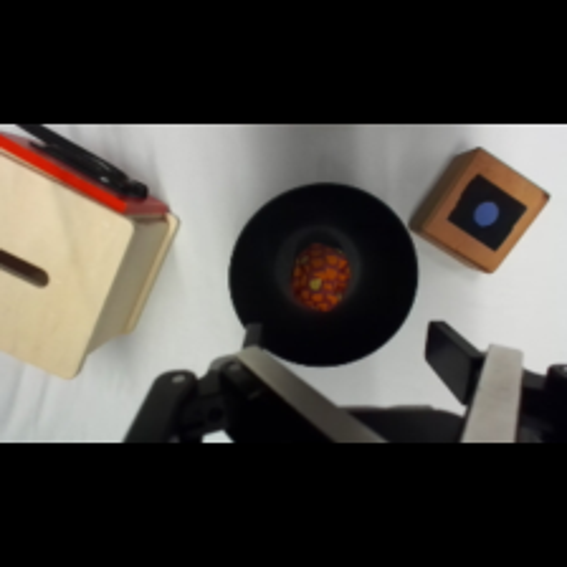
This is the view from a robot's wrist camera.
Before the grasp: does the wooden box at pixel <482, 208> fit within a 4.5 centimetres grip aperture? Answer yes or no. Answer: no
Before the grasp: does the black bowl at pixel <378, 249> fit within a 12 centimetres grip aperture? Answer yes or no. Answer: no
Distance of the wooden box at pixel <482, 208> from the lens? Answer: 29.0 centimetres
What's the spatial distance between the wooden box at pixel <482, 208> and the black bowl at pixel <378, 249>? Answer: 10.1 centimetres
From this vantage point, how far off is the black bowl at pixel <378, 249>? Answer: 31.6 centimetres
